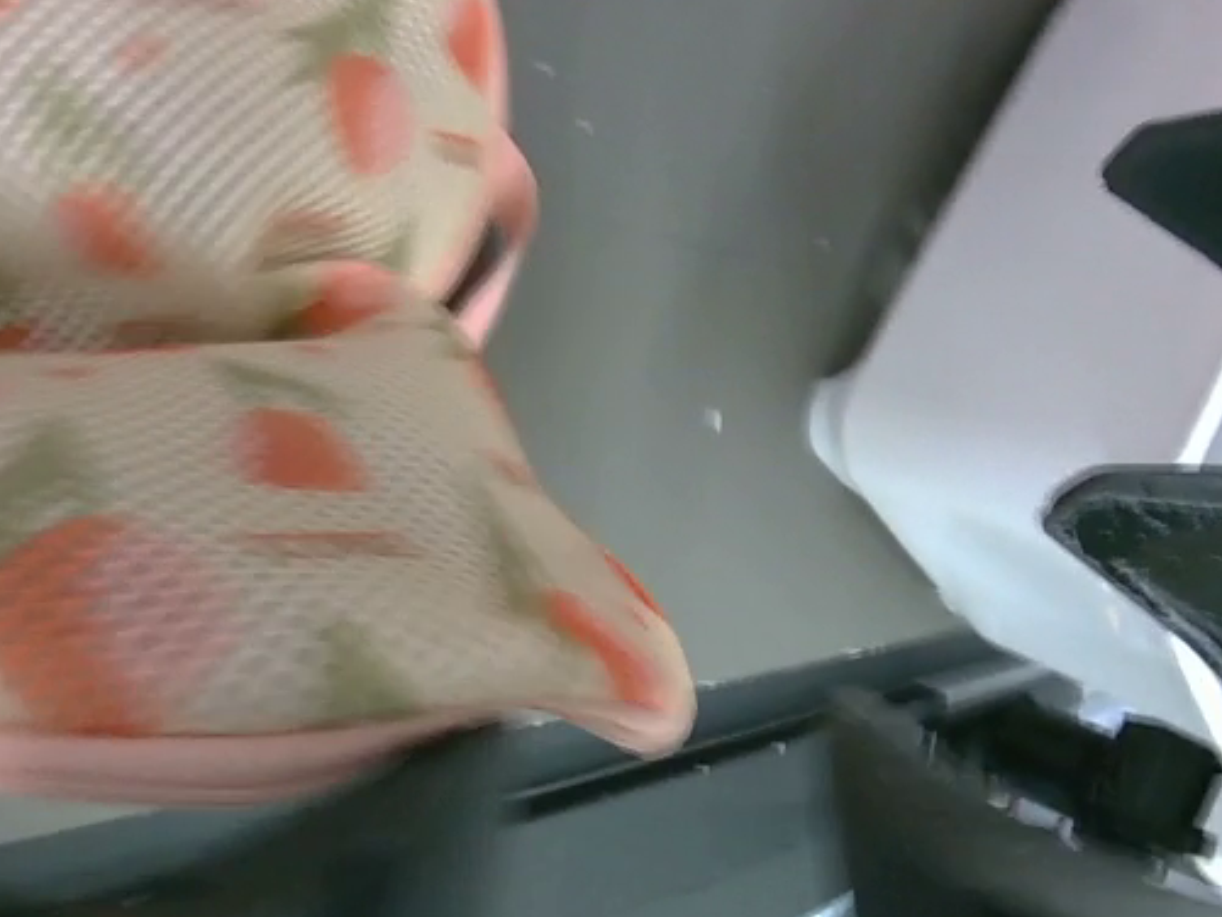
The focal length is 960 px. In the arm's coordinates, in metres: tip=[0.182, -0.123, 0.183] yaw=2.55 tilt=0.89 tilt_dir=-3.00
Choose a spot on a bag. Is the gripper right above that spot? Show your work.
Bag: at (228, 462)
Going straight down, the gripper lands at: (259, 510)
Gap right in the picture: about -0.050 m
Gap up in the picture: about 0.041 m
Picture right, in the arm's axes = (cos(yaw), sin(yaw)) = (cos(2.55), sin(2.55)) = (-0.830, 0.558)
Picture up, in the arm's axes = (-sin(yaw), cos(yaw)) = (-0.558, -0.830)
Move = gap right * picture right + gap up * picture up = -0.050 * (-0.830, 0.558) + 0.041 * (-0.558, -0.830) = (0.019, -0.062) m
Goal = tip + move = (0.182, -0.123) + (0.019, -0.062) = (0.201, -0.185) m
Length of the move = sqrt(0.019^2 + (-0.062)^2) = 0.065 m
Lined up (within 0.02 m)? 0.065 >= 0.02, so no
